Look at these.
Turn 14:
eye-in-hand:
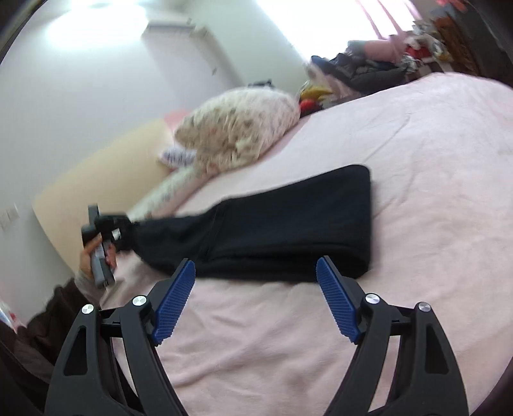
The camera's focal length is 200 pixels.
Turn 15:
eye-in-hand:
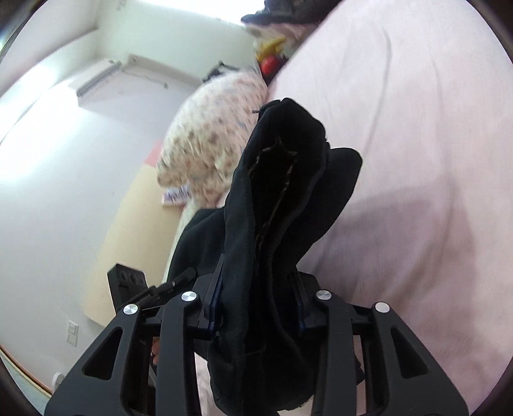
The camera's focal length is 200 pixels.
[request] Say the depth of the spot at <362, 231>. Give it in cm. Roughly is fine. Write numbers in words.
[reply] Nineteen centimetres
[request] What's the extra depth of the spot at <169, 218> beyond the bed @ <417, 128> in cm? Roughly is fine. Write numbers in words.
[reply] One hundred nine centimetres
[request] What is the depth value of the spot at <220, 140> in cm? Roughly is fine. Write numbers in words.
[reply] Sixty-four centimetres
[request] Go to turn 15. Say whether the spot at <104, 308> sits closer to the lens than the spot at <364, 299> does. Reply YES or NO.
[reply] NO
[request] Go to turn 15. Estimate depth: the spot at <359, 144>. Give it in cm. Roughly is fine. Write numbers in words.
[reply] Twenty-three centimetres
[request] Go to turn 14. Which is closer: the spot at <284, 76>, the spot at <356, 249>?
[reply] The spot at <356, 249>
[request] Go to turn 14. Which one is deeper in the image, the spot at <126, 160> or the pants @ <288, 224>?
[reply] The spot at <126, 160>
